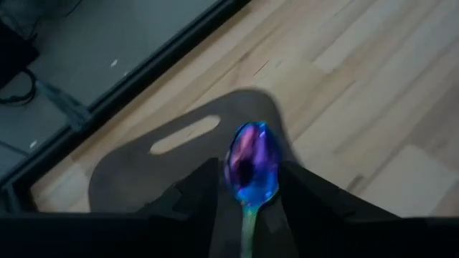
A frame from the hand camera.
**Question:** find the forward offset of the dark tray at x=143, y=168 from the fingertips along the gripper's axis
(a) 0.045 m (b) 0.117 m (c) 0.073 m
**Answer:** b

**Question:** Whether the dark tray at x=143, y=168 is to the gripper's right.
(a) No (b) Yes
**Answer:** a

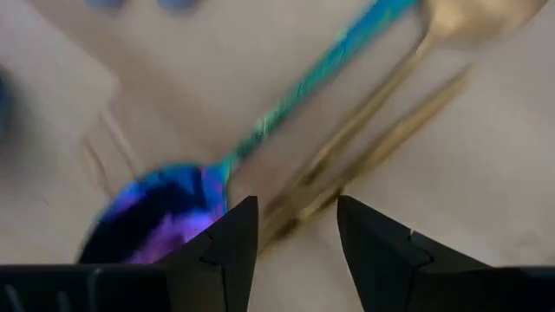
**Question:** Whether the iridescent spoon at x=165, y=212 is to the gripper's right.
(a) Yes (b) No
**Answer:** b

